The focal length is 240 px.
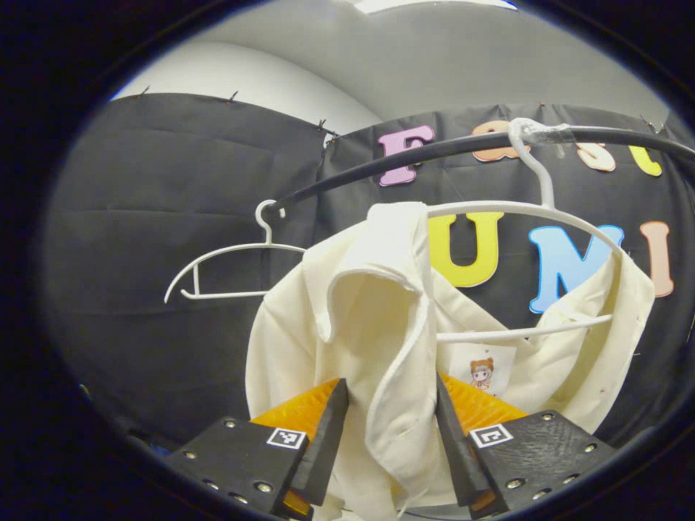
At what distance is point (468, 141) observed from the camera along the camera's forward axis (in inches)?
6.92

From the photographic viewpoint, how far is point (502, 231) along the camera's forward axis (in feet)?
2.100

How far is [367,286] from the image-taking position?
10.5 centimetres

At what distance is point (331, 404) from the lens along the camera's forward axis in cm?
9.3

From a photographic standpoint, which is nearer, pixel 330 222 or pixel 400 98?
pixel 330 222

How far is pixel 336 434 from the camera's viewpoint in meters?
0.079

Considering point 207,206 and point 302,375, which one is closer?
point 302,375

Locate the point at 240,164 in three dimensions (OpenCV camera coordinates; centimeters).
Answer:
(-52.2, -50.6, 92.6)

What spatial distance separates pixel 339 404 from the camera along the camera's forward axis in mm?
99

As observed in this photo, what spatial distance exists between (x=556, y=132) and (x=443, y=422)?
25.6 cm

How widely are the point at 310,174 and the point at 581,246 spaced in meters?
1.298

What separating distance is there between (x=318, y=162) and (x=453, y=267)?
0.995 m

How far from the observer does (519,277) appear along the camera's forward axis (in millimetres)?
588

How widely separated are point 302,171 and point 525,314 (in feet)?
4.134

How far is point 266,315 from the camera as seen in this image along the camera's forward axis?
0.418 feet

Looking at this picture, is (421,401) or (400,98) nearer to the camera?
(421,401)

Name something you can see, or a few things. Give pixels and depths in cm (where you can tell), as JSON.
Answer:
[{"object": "curved black rail", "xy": [428, 148], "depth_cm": 20.8}, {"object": "empty white hanger", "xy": [221, 264]}]

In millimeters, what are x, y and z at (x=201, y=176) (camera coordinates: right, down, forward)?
(-653, -406, 802)
